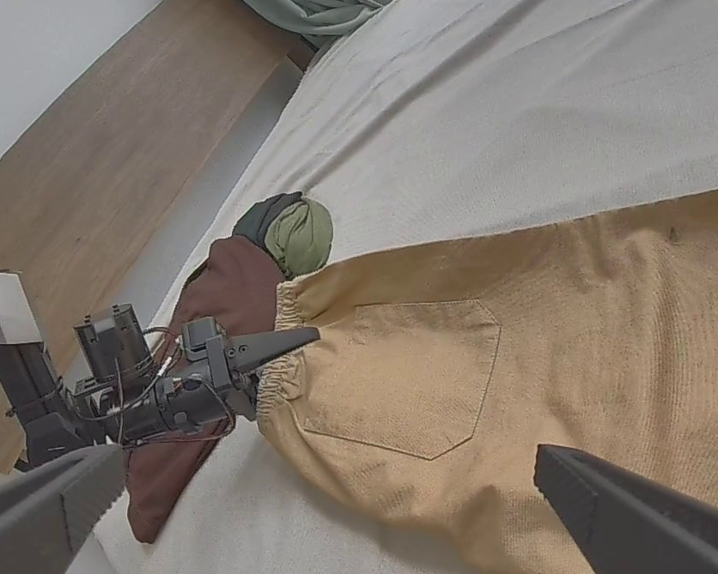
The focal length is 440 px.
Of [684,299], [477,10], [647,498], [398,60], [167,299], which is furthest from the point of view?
[167,299]

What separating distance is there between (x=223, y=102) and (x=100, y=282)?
0.607m

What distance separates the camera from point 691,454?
0.184 metres

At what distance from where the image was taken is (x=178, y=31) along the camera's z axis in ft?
3.522

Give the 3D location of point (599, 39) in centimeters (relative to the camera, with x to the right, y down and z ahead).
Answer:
(26.5, -25.7, 40.2)

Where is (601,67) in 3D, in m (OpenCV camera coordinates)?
(0.247, -0.211, 0.380)

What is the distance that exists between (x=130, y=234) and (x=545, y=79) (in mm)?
911

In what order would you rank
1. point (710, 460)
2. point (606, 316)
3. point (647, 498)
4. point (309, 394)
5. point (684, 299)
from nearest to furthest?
point (647, 498) → point (710, 460) → point (684, 299) → point (606, 316) → point (309, 394)

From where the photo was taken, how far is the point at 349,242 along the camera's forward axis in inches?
21.45

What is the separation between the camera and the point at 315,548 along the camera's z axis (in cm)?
32.0

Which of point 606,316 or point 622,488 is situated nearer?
point 622,488

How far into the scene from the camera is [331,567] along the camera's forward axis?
11.86 inches

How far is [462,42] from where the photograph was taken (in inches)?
24.79

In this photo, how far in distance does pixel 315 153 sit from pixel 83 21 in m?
0.790

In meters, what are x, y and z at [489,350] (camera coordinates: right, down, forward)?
(0.091, 0.045, 0.309)

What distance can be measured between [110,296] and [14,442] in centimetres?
37.7

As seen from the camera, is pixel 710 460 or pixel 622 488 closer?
pixel 622 488

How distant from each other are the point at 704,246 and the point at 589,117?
0.184 m

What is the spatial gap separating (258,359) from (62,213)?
799mm

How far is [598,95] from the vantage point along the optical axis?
36.5cm

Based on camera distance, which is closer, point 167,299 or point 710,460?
point 710,460

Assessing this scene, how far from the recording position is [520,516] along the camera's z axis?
0.667 feet

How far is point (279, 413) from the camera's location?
0.373 m
